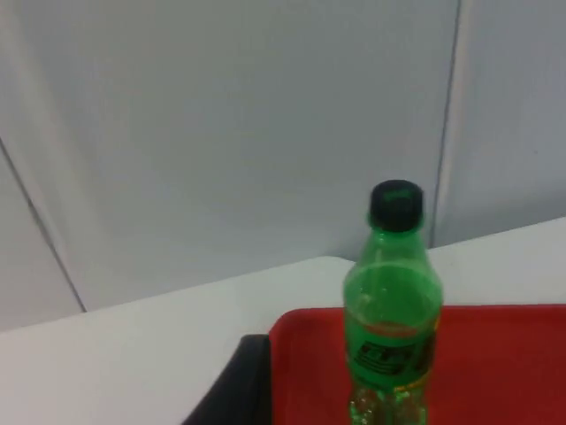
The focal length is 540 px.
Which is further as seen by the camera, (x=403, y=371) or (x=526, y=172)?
(x=526, y=172)

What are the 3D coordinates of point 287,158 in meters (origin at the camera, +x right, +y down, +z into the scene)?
(0.001, -0.061, 0.513)

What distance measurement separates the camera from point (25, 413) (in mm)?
488

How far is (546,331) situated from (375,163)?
220 mm

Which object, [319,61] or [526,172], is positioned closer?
[319,61]

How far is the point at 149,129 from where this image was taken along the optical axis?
0.46 meters

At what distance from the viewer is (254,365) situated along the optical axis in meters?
0.10

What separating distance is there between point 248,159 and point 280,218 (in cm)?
8.3

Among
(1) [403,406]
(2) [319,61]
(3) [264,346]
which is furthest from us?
(2) [319,61]

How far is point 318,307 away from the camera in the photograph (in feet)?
1.77

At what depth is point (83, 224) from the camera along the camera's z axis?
50.5 centimetres

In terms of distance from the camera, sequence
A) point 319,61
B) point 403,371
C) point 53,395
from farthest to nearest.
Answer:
1. point 53,395
2. point 319,61
3. point 403,371

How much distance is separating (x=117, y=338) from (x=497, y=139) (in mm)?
434

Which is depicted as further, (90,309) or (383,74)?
(90,309)

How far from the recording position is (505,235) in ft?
1.97

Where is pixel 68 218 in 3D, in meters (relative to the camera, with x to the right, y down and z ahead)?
(-0.198, -0.004, 0.497)

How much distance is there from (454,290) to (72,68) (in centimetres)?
40.0

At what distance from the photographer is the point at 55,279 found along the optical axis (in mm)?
539

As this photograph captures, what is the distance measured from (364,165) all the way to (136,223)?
23.0 centimetres

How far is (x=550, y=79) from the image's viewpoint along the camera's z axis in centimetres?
52.7

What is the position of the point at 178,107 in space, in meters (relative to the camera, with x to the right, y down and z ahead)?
(-0.090, -0.096, 0.453)

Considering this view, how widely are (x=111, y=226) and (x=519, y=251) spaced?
0.42 metres

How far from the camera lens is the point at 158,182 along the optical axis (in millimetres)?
496
